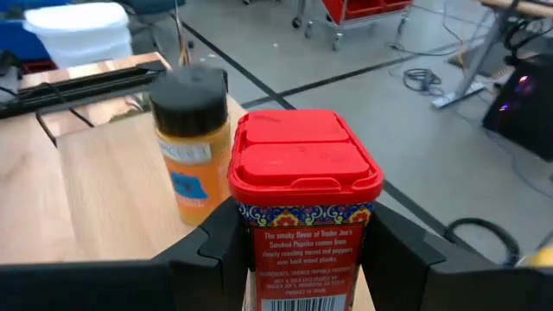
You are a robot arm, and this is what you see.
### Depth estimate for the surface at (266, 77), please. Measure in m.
2.33

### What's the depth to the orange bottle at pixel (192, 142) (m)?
0.16

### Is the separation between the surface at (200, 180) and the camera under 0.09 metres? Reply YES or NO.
NO

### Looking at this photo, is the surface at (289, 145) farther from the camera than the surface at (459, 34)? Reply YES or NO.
NO

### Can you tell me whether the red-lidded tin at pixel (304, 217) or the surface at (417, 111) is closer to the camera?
red-lidded tin at pixel (304, 217)

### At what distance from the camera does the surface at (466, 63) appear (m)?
2.69

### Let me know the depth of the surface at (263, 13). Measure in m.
3.61

